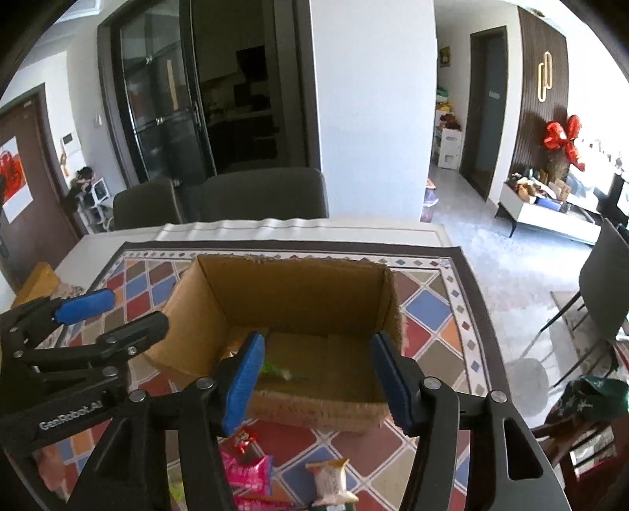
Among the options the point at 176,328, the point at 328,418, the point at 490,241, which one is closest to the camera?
the point at 328,418

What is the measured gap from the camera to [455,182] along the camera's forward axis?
2.53 meters

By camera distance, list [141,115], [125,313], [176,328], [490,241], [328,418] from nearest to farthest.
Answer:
1. [328,418]
2. [176,328]
3. [125,313]
4. [141,115]
5. [490,241]

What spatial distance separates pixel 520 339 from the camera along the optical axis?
1.02 metres

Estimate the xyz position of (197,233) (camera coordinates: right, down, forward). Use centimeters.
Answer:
(-33.0, -10.4, 60.4)

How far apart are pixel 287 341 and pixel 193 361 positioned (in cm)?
13.8

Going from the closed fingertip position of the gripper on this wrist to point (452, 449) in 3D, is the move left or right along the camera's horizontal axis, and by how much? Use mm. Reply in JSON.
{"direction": "right", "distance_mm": 36}

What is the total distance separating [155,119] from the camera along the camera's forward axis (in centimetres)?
116.2

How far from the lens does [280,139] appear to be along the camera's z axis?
1396mm

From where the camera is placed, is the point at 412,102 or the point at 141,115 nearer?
the point at 412,102

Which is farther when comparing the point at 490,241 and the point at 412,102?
the point at 490,241

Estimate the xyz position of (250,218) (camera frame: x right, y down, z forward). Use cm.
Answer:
(-18.7, -14.5, 64.1)

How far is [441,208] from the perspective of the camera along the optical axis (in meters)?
2.06

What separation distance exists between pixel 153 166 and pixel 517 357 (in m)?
2.76

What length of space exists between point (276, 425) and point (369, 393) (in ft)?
0.41

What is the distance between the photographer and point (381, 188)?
1286 mm

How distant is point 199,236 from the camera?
59.3 cm

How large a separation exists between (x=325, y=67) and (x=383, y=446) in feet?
4.38

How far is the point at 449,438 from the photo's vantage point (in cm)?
4.9

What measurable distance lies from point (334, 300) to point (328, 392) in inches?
4.77

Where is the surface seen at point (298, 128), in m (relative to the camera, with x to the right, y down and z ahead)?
(-0.114, -0.833, 1.240)

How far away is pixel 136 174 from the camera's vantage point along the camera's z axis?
1.43 meters

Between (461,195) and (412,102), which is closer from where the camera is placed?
(412,102)

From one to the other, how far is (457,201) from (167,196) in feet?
8.19

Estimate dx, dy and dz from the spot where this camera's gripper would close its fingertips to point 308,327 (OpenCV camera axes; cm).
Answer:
(-1.5, 4.3, 20.7)

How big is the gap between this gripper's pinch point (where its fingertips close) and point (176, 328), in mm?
191

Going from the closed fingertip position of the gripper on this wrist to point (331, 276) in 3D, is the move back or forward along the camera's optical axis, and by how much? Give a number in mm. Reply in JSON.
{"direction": "forward", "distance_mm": 133}
